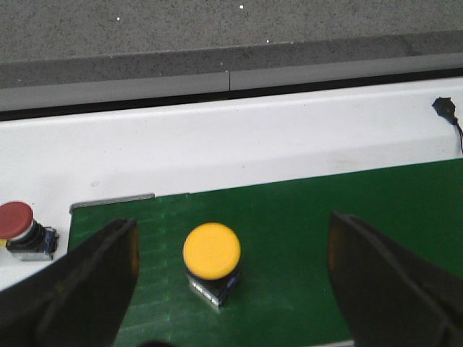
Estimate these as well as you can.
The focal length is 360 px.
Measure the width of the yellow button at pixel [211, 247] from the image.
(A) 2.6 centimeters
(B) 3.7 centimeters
(B) 3.7 centimeters
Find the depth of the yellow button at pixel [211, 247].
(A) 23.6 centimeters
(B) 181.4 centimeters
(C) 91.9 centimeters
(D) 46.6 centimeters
(A) 23.6 centimeters
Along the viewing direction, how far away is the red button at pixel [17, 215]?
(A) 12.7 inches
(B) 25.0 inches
(A) 12.7 inches
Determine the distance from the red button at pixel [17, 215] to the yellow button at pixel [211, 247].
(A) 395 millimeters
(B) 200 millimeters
(B) 200 millimeters
